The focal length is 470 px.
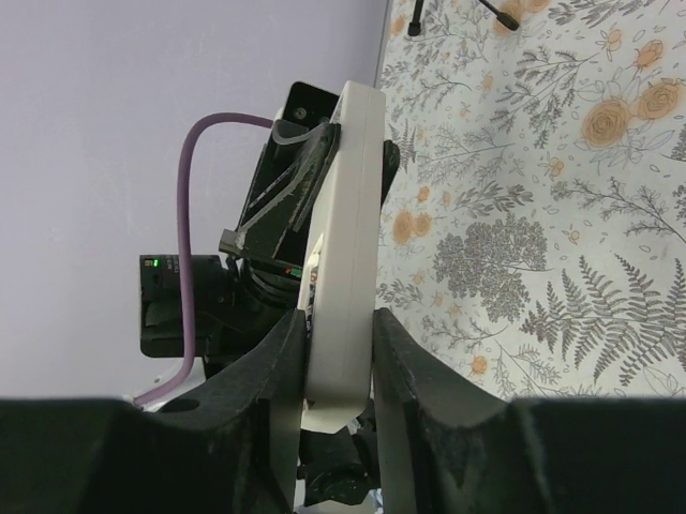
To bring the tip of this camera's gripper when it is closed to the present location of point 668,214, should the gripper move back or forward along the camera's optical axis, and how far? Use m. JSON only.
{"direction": "forward", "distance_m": 0.178}

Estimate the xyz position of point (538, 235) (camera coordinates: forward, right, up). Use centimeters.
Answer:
(42.2, 17.8, 2.0)

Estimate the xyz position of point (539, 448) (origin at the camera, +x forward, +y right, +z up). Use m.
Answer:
(0.031, 0.013, -0.013)

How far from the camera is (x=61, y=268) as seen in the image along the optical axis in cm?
62.4

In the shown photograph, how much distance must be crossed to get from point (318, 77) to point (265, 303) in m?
0.536

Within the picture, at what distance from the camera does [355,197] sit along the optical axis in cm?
16.9

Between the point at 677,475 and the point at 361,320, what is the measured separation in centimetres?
11.2

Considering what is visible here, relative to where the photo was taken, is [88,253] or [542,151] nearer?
[542,151]

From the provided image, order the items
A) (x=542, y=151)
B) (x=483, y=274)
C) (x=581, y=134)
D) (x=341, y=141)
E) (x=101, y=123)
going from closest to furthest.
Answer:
(x=341, y=141) < (x=581, y=134) < (x=542, y=151) < (x=483, y=274) < (x=101, y=123)

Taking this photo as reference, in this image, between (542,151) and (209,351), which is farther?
(542,151)

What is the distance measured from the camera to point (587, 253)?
0.378m

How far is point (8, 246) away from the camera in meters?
0.593

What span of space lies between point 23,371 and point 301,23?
0.644m

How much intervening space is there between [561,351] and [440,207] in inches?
8.73

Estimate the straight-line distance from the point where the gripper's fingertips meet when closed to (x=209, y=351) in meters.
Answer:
0.206

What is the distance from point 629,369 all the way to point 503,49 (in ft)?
1.100

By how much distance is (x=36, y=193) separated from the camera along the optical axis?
1.959 feet

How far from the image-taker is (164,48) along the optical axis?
0.637 meters

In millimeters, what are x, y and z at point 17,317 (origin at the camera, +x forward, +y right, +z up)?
(610, -433, -81)

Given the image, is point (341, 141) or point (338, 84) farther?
point (338, 84)

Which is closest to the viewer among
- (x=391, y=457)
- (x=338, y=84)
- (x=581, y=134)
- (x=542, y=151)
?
(x=391, y=457)

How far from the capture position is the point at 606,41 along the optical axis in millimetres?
382

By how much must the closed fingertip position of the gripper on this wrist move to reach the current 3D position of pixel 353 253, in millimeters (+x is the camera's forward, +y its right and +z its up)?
(6, 4, 21)

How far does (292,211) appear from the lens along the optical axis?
21.0 centimetres

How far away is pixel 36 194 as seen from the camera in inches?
23.52

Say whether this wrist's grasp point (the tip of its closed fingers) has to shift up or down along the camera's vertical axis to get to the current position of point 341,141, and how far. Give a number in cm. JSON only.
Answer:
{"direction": "up", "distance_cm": 6.6}

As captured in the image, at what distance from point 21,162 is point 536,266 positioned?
62.1 cm
